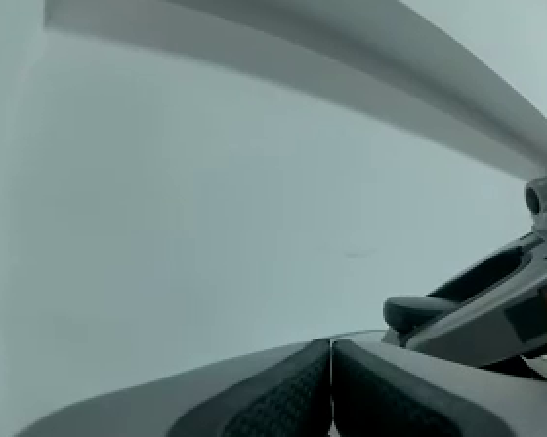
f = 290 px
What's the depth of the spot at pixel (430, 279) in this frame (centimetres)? 63.2cm or so.
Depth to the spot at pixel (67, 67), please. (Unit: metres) I'd say 0.358m.
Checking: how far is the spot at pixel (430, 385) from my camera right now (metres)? The depth is 0.069m.
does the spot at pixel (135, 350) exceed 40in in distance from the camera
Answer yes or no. No
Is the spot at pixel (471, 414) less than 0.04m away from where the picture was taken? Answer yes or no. No
